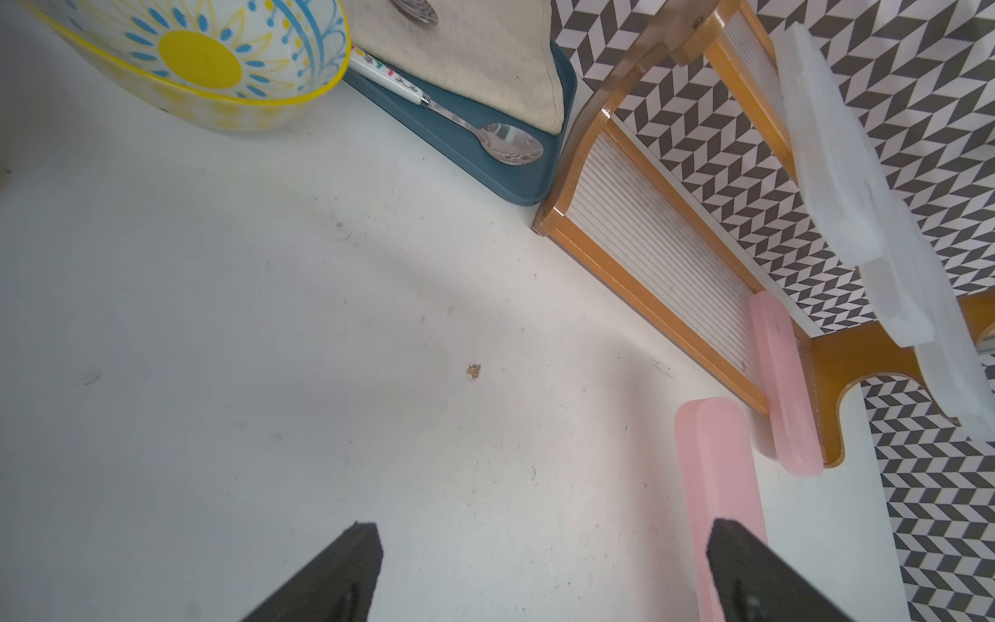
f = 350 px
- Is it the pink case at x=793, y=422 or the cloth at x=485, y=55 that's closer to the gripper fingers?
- the cloth
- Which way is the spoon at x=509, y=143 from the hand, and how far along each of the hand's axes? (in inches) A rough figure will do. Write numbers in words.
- left zero inches, then up three inches, then forward ten inches
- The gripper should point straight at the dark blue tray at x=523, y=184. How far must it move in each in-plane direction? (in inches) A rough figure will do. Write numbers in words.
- left zero inches, then up two inches
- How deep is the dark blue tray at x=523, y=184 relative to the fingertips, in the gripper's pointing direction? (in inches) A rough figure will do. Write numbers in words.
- ten inches
